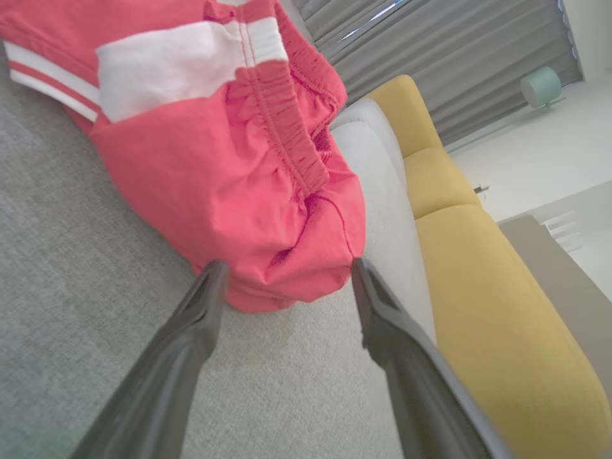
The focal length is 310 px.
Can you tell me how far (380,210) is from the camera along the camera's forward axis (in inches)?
32.07

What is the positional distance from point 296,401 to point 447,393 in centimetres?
16.4

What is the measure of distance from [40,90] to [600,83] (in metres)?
3.98

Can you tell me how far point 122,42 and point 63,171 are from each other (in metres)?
0.06

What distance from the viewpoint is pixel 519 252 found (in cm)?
158.6

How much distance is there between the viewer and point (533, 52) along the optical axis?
3.05 metres

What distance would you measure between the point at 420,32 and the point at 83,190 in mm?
3749

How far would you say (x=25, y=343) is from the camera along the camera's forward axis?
0.327ft

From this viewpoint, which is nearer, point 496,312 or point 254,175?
point 254,175

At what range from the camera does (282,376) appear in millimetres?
198

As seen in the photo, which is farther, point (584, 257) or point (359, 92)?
point (359, 92)

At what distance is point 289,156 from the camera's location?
15.4 centimetres

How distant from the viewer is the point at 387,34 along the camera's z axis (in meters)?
3.19

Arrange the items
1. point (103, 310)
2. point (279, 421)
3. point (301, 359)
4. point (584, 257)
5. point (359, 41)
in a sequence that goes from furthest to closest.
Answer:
point (359, 41), point (584, 257), point (301, 359), point (279, 421), point (103, 310)

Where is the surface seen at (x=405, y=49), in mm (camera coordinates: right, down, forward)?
(989, -1802, 3220)

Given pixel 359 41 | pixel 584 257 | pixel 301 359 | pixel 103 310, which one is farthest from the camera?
pixel 359 41

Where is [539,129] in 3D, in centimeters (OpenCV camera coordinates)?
(192.3, -82.7, 265.5)

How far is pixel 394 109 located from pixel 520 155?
101.5cm

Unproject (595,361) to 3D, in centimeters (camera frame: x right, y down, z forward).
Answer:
(91.8, 42.0, 98.0)

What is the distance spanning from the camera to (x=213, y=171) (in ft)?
0.39

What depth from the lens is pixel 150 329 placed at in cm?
13.8

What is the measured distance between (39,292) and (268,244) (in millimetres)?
90

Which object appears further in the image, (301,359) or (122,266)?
(301,359)
